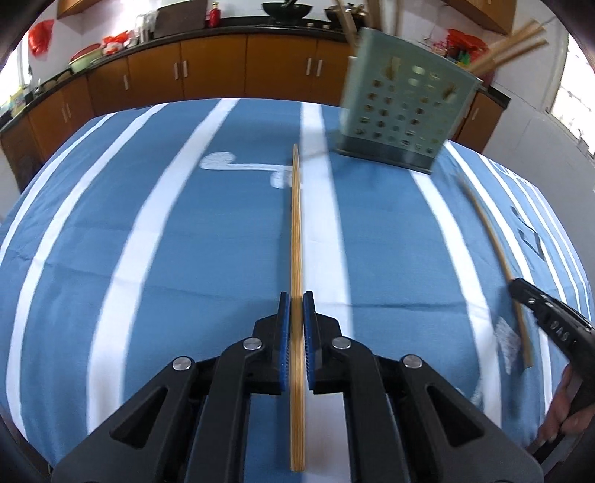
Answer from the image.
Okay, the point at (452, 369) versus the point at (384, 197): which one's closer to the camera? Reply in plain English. The point at (452, 369) is closer to the camera.
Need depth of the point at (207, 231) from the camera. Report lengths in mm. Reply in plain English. About 152 millimeters from the camera.
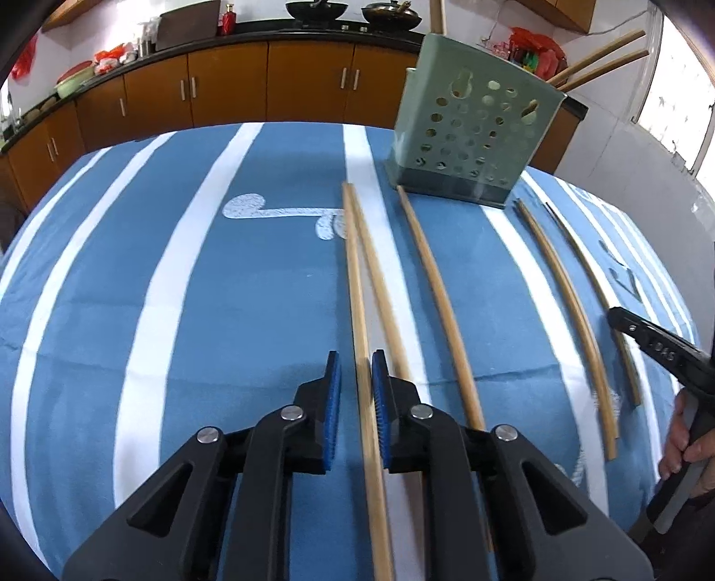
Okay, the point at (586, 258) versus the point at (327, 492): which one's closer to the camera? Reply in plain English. The point at (327, 492) is closer to the camera.
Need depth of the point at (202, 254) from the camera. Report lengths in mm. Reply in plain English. About 156 millimeters from the camera.
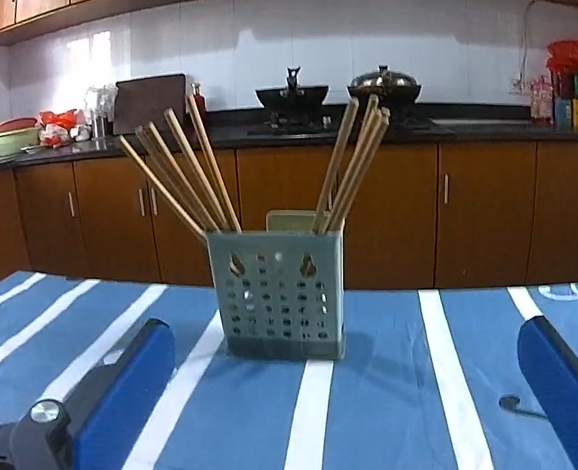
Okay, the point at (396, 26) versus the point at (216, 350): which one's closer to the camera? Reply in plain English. The point at (216, 350) is closer to the camera.
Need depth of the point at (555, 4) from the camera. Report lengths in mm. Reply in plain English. About 1625 millimeters from the camera.
